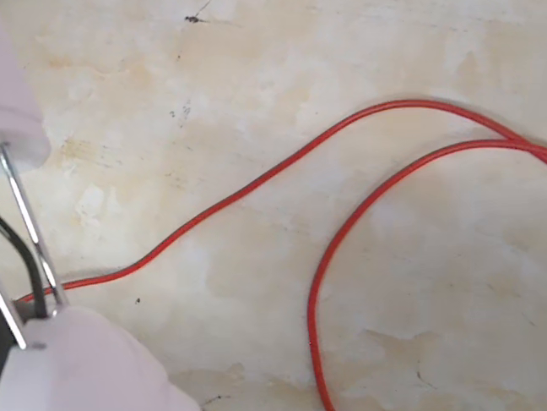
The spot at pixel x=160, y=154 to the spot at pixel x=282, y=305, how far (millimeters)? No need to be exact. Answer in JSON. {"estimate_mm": 98}
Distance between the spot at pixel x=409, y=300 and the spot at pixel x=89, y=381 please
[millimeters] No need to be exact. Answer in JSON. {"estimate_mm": 220}
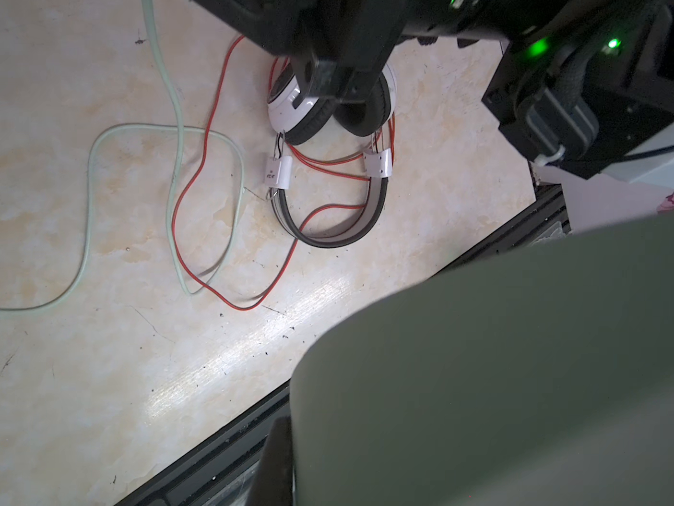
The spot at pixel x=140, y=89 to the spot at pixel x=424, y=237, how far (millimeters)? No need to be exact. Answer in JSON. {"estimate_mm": 432}
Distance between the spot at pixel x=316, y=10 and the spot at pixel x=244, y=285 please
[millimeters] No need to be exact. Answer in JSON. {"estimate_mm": 312}
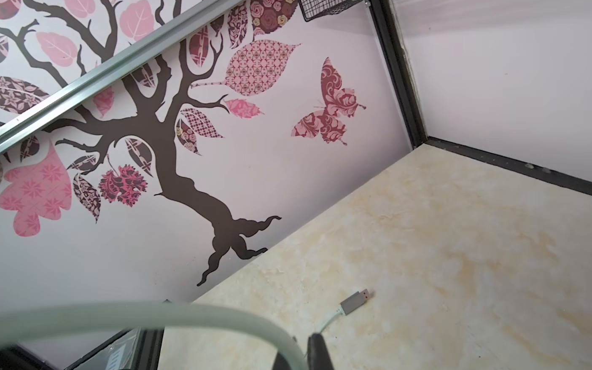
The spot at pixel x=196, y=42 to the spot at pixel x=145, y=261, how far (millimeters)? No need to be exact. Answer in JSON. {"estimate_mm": 456}
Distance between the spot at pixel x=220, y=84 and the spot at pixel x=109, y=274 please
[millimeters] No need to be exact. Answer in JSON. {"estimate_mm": 464}
